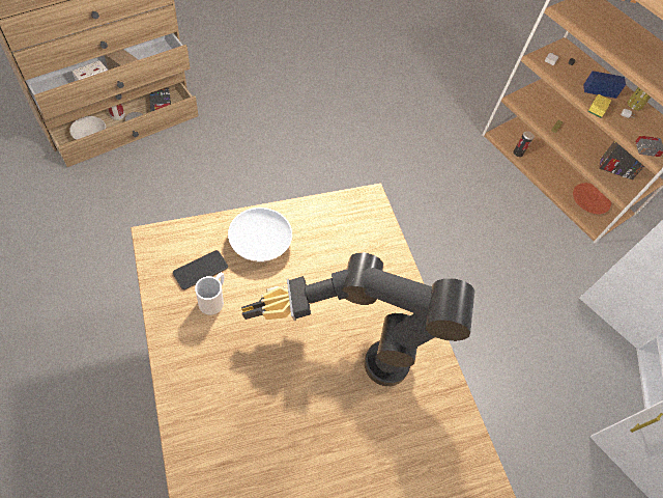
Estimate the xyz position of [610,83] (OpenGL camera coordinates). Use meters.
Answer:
(1.148, 0.679, -2.280)

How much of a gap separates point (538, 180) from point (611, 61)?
710 mm

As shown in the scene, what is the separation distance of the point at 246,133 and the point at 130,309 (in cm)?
101.9

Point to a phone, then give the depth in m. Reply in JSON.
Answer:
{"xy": [200, 269], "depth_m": 1.533}

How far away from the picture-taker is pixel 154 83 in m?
2.51

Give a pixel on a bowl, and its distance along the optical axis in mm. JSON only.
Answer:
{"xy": [260, 234], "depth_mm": 1617}

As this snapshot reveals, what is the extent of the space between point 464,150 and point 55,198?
1.90 metres

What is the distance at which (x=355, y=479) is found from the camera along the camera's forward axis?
129.4 cm

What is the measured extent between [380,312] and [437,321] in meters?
0.45

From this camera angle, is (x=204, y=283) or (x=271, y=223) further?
(x=271, y=223)

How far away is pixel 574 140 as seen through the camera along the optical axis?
8.260 ft

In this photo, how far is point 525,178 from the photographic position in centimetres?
270.0

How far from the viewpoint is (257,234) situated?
1616mm

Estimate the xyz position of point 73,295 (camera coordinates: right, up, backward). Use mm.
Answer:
(-994, -177, -2132)

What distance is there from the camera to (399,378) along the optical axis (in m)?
1.40

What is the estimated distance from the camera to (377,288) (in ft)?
4.16

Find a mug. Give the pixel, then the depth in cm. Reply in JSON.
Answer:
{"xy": [210, 291], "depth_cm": 149.2}

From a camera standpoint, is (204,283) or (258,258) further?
(258,258)

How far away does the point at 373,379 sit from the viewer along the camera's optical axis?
4.632ft

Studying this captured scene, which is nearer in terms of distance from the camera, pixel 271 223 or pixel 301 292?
pixel 301 292
